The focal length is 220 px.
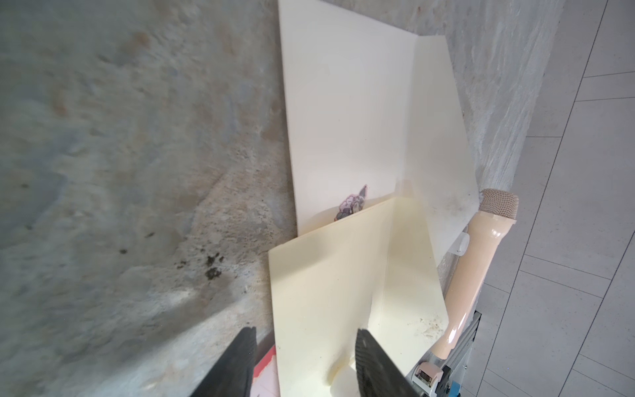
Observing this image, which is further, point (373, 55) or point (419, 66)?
point (419, 66)

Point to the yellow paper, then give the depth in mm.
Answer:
(326,291), 143 mm

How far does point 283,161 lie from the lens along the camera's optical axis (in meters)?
0.106

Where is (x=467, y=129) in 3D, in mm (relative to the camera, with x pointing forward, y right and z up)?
(239, 173, 83)

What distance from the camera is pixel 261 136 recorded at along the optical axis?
96 mm

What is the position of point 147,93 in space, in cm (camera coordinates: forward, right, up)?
(7.0, -5.0, 3.5)

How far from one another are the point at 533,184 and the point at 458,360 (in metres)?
0.397

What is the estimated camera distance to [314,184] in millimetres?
120

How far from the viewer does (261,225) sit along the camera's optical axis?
4.20 inches

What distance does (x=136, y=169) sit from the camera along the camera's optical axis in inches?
2.86

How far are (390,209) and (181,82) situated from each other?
0.486 ft

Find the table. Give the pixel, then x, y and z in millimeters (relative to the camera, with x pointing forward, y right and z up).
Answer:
[138, 172], at (73, -56, 12)

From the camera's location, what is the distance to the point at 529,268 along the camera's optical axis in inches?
19.86

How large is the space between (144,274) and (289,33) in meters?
0.105

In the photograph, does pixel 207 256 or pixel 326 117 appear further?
pixel 326 117

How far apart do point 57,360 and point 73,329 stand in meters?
0.010

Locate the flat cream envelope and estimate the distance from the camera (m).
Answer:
(343, 119), 0.122 m

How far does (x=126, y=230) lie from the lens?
75mm

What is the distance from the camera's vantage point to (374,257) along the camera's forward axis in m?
0.173

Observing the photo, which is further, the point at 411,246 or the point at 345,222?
the point at 411,246
